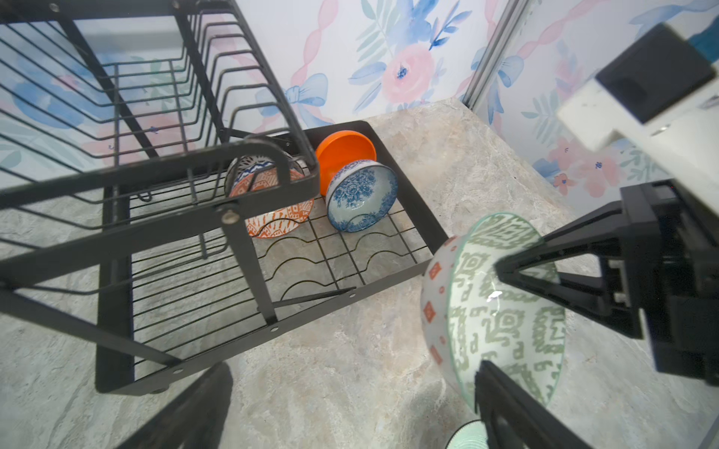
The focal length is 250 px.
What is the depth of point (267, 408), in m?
0.283
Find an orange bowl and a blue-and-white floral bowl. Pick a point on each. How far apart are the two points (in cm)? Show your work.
Orange bowl: pixel (345, 147), depth ≈ 39.5 cm
Blue-and-white floral bowl: pixel (360, 197), depth ≈ 41.8 cm
Offset across the image ≈ 7.5 cm
Depth offset = 41.8 − 39.5 = 2.3 cm
Total distance = √(offset across the image² + depth offset²) = √(7.5² + 2.3²) = 7.8 cm
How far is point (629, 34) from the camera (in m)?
0.431
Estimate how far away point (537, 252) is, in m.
0.173
